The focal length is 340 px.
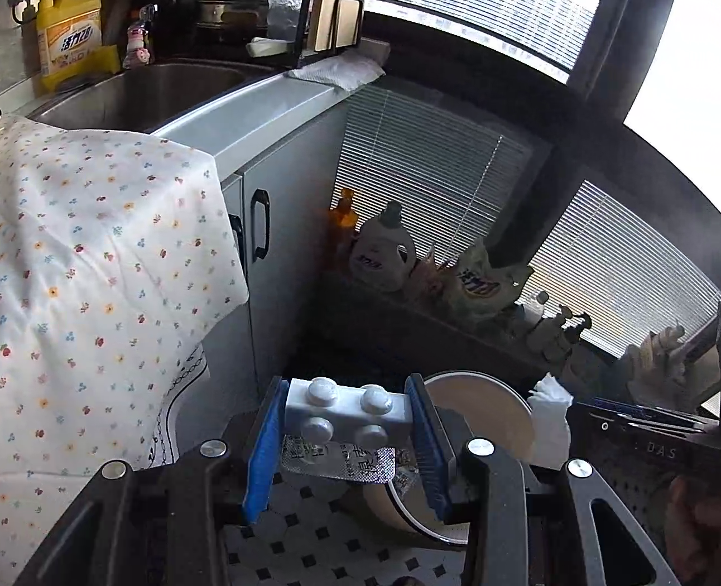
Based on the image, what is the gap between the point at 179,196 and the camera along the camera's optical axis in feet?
0.801

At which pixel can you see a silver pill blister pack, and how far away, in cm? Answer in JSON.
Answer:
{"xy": [340, 462], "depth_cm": 12.0}

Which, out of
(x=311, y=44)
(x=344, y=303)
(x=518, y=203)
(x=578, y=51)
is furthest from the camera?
(x=344, y=303)

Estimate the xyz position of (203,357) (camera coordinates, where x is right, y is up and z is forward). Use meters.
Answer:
(-0.202, -0.083, 0.405)

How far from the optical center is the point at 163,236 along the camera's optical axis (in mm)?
239

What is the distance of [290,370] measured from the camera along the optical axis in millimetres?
1096

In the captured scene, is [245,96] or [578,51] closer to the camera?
[245,96]

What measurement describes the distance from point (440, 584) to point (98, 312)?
1.154 metres

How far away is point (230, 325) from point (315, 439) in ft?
1.448

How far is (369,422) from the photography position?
11.0 cm

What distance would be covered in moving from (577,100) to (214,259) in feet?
2.389

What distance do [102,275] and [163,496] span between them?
194mm

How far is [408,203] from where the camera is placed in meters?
0.863

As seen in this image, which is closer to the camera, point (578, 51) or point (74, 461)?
point (74, 461)

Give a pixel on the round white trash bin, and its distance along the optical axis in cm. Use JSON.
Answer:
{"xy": [479, 404], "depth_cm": 48.0}

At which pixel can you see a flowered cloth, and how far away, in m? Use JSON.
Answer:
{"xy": [55, 275], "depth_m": 0.158}

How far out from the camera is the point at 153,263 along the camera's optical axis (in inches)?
9.29

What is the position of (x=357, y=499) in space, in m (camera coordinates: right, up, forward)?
(-0.001, -0.632, 0.919)

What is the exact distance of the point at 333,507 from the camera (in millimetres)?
889

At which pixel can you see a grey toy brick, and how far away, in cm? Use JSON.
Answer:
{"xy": [348, 409], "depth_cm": 11.2}

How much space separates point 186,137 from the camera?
0.290 meters
